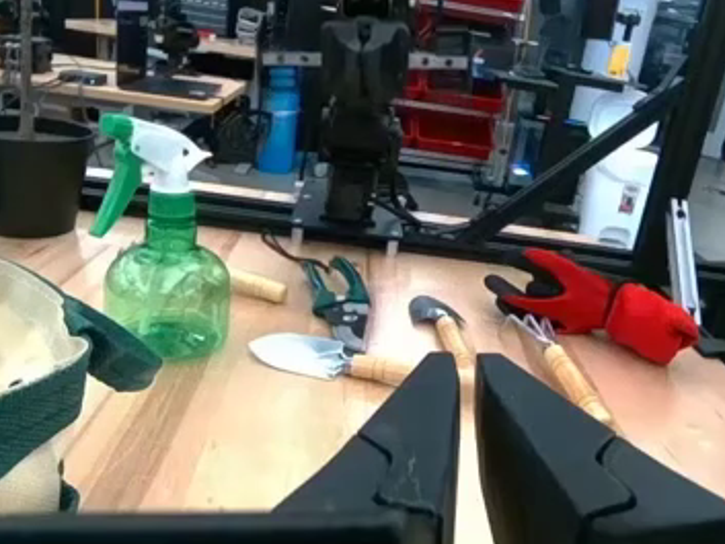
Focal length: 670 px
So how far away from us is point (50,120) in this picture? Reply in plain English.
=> 707 mm or so.
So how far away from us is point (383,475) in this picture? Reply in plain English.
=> 66 mm or so.
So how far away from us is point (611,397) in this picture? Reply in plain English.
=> 505 mm or so.
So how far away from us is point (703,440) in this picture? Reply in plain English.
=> 465 mm or so.
